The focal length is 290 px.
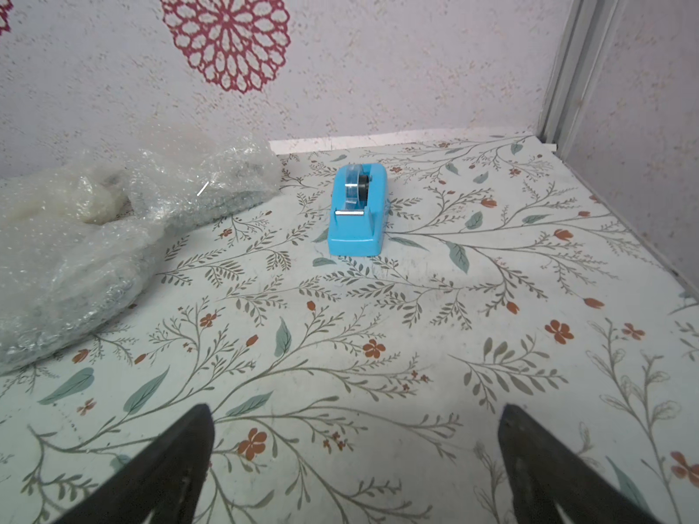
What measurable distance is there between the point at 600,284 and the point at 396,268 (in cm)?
15.5

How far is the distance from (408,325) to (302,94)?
15.11 inches

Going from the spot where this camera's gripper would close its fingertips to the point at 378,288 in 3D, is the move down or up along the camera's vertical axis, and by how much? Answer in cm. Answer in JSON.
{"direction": "up", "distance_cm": 2.9}

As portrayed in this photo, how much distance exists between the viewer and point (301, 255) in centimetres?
28.7

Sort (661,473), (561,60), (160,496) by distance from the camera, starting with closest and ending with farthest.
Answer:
(160,496)
(661,473)
(561,60)

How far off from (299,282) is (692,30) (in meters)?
0.415

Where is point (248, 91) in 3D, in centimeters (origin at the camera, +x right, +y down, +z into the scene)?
(-15.5, -24.4, 45.0)

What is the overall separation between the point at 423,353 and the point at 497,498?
0.079 meters

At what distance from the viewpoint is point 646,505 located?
0.439 ft

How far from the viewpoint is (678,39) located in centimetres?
26.6

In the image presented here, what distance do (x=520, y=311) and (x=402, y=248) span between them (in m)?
0.109

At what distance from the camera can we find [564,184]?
1.033 feet

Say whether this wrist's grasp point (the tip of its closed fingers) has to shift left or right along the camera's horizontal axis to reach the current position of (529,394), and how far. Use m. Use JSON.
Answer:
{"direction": "right", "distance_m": 0.105}

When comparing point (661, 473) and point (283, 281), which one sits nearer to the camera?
point (661, 473)

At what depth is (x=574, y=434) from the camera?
156 mm

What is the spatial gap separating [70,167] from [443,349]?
473 millimetres

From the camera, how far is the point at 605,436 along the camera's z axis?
154mm

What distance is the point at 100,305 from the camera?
24.8cm

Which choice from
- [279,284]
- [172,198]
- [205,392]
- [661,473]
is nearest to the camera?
[661,473]

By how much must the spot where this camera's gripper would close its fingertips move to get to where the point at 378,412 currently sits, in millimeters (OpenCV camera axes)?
(15, 35, 82)

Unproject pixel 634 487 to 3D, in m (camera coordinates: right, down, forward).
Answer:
(0.137, 0.101, 0.139)

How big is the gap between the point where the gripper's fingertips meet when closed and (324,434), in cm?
9.2

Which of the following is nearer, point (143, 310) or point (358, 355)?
point (358, 355)

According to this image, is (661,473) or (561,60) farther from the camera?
(561,60)

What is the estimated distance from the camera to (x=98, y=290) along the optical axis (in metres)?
0.246

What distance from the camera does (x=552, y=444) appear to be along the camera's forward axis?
0.075m

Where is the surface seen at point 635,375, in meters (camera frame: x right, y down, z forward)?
(0.172, 0.064, 0.172)
